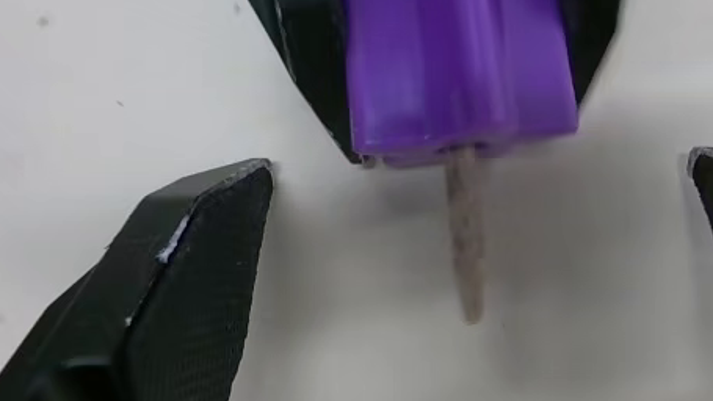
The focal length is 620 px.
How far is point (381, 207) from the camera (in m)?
0.103
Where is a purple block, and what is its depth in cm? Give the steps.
Position in the image: (458, 50)
Edge pixels: (347, 56), (560, 18)
Size in pixels = sqrt((560 - 347)^2 + (56 - 18)^2) = 216 px
Real size ≈ 3.0 cm
Distance = focal length * real size / size in pixels = 620 * 3.0 / 216 = 8.6 cm
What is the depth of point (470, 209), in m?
0.100
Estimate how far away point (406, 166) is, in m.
0.101
